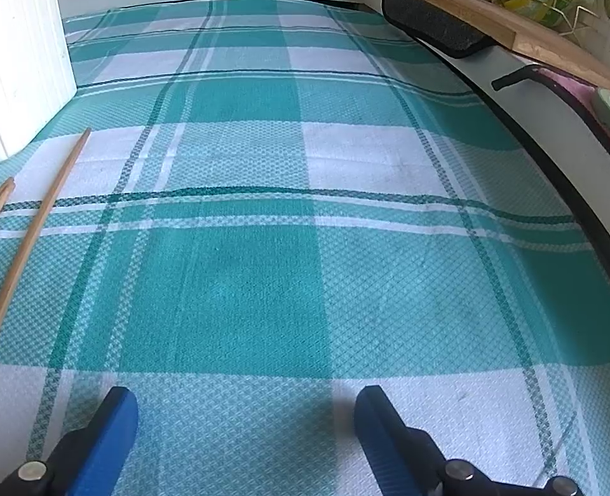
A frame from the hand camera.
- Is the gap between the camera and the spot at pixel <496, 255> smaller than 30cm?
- yes
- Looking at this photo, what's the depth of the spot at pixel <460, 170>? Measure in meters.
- Its depth is about 0.226m.
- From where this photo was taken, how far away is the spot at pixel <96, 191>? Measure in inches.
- Estimated at 7.2in.
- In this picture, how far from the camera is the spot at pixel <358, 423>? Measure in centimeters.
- 10.9cm.
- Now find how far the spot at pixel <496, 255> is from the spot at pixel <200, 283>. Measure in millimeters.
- approx 139mm
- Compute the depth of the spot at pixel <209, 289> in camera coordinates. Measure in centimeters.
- Roughly 14.5cm from the viewpoint.
